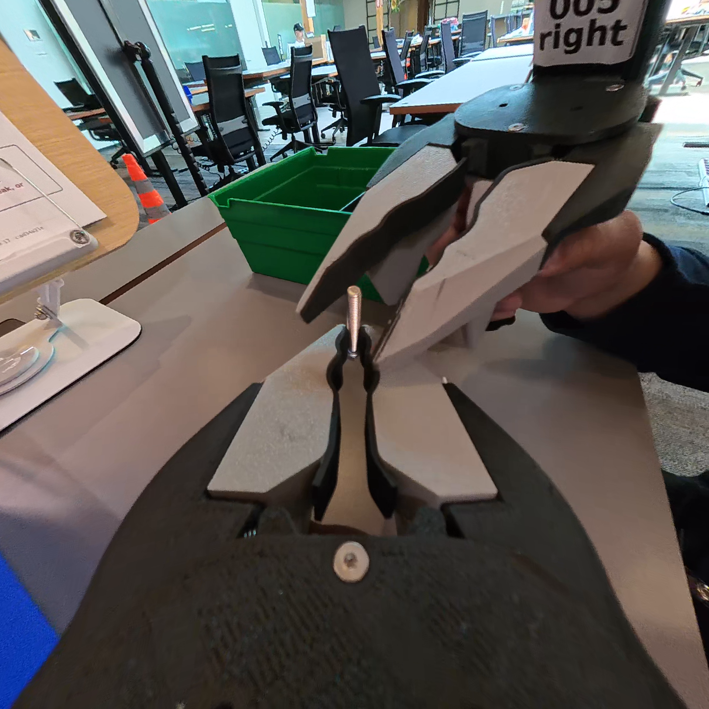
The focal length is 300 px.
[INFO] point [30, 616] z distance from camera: 168 millimetres
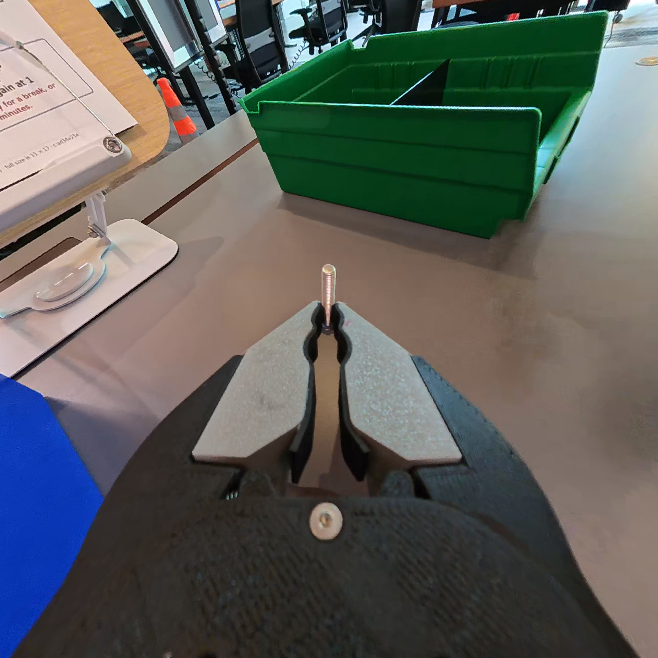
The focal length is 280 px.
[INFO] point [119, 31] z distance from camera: 3204 millimetres
